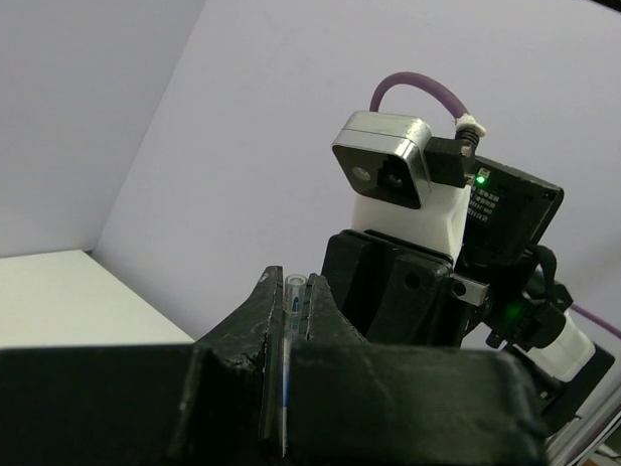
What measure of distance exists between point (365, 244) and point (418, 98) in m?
0.559

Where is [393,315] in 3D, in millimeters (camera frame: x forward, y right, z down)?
(178, 37, 37)

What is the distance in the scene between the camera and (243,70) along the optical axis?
77.8 centimetres

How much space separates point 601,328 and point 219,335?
0.723 meters

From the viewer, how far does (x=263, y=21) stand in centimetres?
75.5

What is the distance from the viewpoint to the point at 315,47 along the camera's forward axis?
28.61 inches

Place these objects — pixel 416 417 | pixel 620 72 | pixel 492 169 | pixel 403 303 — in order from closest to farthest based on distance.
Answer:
pixel 416 417 → pixel 403 303 → pixel 492 169 → pixel 620 72

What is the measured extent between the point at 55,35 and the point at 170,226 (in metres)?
0.402

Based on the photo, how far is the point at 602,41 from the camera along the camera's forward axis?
0.581 m

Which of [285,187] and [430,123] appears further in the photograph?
[285,187]

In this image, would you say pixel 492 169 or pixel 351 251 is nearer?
pixel 351 251

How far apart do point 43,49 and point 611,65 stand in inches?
32.99

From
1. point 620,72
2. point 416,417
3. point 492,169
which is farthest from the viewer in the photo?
point 620,72

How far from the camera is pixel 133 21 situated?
673mm

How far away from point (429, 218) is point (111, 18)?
679mm

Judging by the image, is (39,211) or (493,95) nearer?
(493,95)

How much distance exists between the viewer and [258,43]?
76.3cm

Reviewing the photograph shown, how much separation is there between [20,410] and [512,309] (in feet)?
0.942

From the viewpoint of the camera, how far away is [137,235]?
2.947 ft

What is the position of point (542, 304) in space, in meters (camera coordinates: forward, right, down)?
(0.262, 0.157, 0.048)

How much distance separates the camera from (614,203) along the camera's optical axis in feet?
1.945

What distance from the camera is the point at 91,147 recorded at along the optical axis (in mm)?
757

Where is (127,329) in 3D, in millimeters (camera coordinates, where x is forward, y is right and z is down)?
(653, -304, 161)
